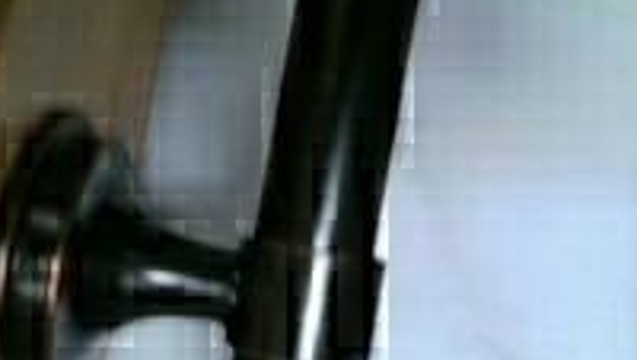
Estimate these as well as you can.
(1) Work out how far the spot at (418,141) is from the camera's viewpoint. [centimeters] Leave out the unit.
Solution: 25.9
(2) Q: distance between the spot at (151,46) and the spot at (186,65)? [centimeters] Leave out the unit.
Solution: 2.3
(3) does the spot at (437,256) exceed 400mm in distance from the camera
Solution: no
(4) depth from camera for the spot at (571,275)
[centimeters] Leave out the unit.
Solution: 25.6
